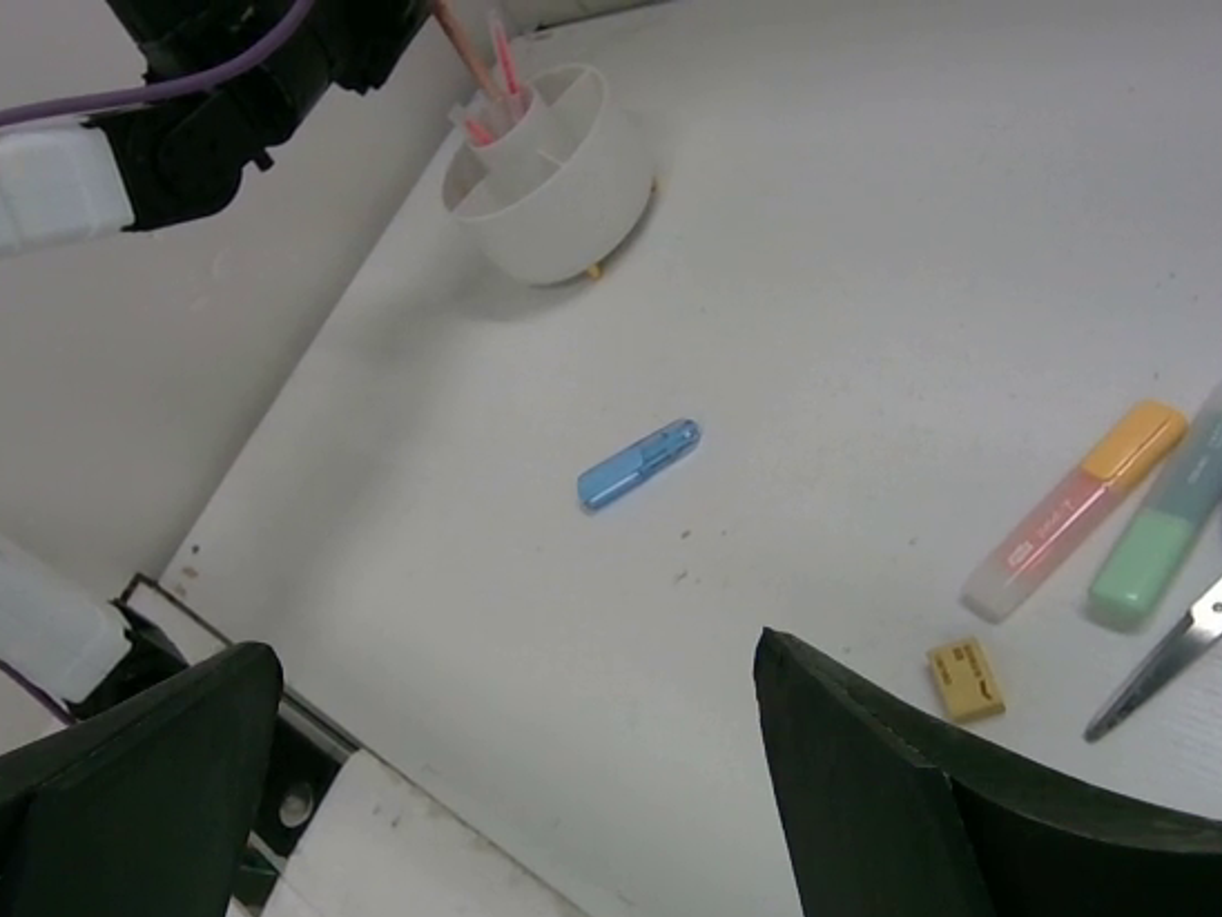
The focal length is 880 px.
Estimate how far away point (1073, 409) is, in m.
0.418
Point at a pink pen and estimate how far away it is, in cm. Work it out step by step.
Location: (1118, 462)
Edges: (974, 611), (1172, 408)
Span in the image = √((1172 − 974)² + (611 − 408)²) = 284 px
Physical span ≈ 12.0 cm
Depth = focal length × physical span / span in the image = 880 × 12.0 / 284 = 37.2 cm
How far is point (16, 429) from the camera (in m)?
0.754
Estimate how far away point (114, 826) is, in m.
0.093
